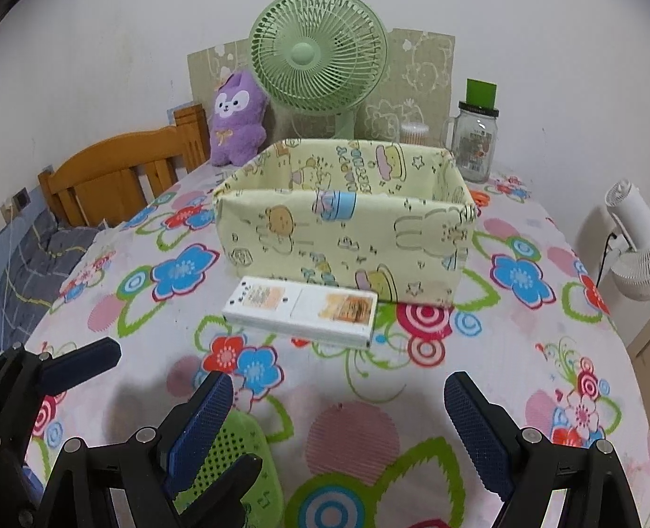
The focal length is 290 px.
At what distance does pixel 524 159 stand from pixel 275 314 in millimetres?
644

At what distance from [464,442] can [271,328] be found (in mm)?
165

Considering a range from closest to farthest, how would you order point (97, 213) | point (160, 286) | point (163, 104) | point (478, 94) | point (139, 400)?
point (139, 400)
point (160, 286)
point (478, 94)
point (163, 104)
point (97, 213)

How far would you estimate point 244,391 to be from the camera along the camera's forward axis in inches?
7.20

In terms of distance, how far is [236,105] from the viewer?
51.1 cm

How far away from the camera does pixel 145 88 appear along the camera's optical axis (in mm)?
569

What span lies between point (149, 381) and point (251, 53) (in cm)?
46.6

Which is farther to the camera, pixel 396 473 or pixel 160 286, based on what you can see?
pixel 160 286

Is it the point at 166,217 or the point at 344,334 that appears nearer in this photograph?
the point at 344,334

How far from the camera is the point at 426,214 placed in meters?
0.177

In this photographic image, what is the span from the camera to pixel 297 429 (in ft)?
0.525

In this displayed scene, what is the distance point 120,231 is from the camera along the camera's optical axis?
40.4 cm

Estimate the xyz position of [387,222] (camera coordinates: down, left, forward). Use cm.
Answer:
(-2.8, -4.1, 18.7)

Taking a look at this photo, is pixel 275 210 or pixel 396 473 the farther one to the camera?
pixel 275 210

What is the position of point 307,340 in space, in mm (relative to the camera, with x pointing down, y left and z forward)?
(58, 14, 215)

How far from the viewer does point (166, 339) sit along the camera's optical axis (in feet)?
0.732

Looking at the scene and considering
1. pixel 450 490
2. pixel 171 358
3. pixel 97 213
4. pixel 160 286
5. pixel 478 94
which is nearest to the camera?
pixel 450 490

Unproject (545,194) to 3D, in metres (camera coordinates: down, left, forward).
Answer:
(-0.188, -0.534, 0.547)

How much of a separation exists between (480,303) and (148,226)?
0.465 metres

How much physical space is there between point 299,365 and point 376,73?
0.378 meters

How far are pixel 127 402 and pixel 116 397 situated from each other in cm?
1.4

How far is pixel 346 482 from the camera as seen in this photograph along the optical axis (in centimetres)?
13.1

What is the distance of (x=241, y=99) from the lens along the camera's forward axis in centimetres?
50.8
